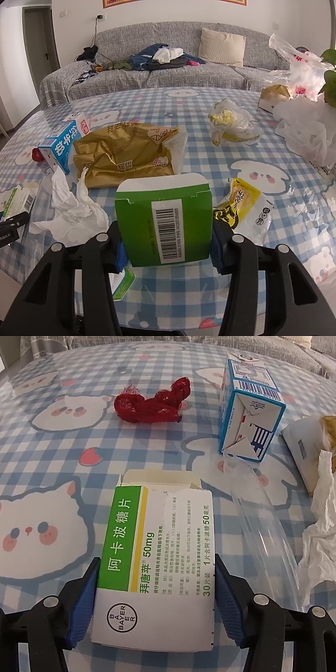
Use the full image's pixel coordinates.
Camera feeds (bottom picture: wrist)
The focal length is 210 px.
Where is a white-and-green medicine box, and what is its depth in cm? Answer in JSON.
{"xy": [157, 560], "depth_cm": 10.4}
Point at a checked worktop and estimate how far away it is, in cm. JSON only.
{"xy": [28, 451], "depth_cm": 18.6}
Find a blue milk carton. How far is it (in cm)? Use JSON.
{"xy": [250, 410], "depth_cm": 12.9}
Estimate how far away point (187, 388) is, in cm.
17.6
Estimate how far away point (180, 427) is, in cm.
19.2
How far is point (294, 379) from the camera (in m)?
0.290
